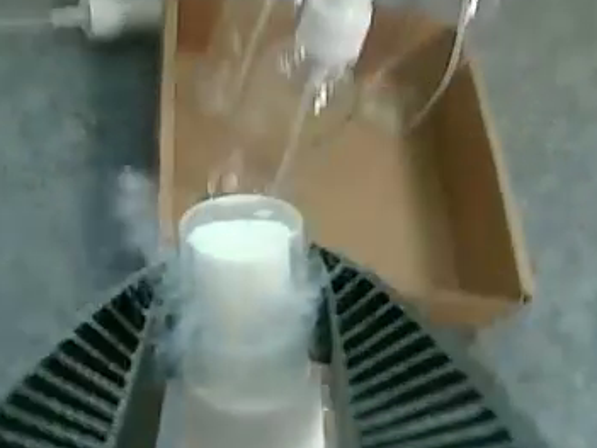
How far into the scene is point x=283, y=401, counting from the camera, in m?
0.125 meters
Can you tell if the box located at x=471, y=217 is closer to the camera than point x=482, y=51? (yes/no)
yes
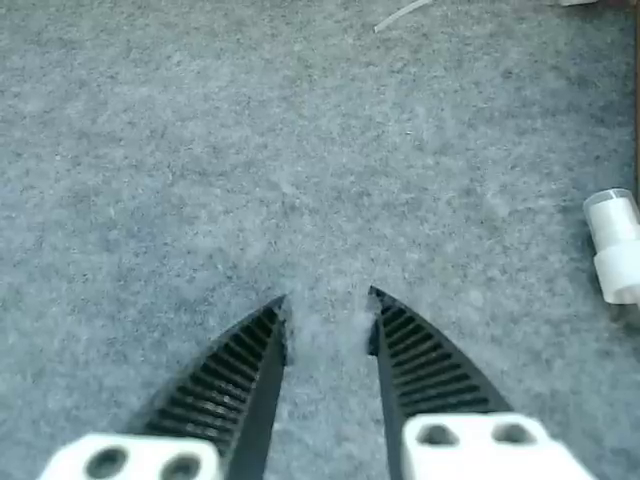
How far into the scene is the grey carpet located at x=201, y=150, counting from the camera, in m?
0.235 meters
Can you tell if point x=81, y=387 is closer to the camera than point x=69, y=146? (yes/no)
yes
